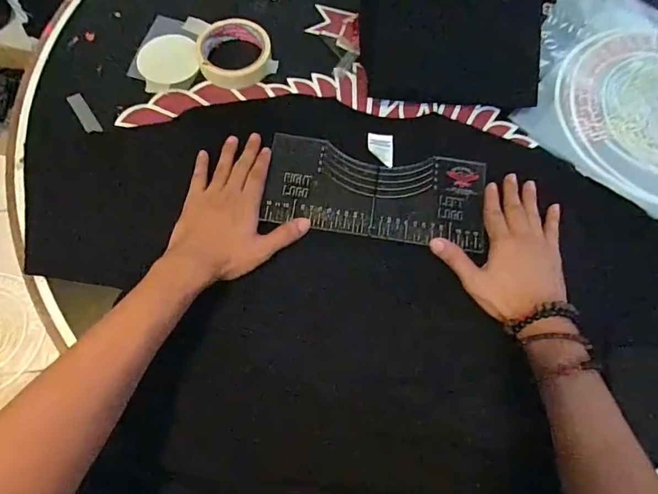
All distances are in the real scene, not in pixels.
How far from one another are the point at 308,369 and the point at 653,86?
623mm

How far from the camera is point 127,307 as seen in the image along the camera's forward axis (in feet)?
1.260

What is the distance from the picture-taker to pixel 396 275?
0.496 meters

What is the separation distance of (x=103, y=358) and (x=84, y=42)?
463mm

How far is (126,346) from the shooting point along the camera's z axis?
0.358m

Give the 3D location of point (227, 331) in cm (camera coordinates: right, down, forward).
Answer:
(-10.7, 8.9, 46.3)

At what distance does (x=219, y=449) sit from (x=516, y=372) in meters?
0.298

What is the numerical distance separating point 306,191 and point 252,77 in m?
0.183

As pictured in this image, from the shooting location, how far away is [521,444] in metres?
0.398

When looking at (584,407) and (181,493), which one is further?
(181,493)

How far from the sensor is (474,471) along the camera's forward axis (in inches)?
16.08

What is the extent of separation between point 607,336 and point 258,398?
48.0 centimetres

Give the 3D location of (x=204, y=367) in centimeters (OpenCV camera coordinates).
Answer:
(-12.7, 12.3, 44.7)

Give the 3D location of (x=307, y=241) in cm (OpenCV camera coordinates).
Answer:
(-2.4, -0.6, 50.3)

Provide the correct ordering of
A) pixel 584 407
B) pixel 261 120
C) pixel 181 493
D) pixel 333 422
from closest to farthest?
pixel 584 407 < pixel 181 493 < pixel 333 422 < pixel 261 120

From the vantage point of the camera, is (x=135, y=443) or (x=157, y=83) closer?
(x=135, y=443)

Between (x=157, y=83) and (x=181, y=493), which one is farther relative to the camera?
(x=157, y=83)

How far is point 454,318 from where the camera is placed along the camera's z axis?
46.5 cm

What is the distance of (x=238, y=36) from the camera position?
0.593 m

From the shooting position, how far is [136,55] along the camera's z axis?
1.892ft

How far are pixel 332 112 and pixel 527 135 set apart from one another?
256 millimetres

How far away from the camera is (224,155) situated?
1.695 feet

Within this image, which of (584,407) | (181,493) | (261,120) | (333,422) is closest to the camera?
(584,407)
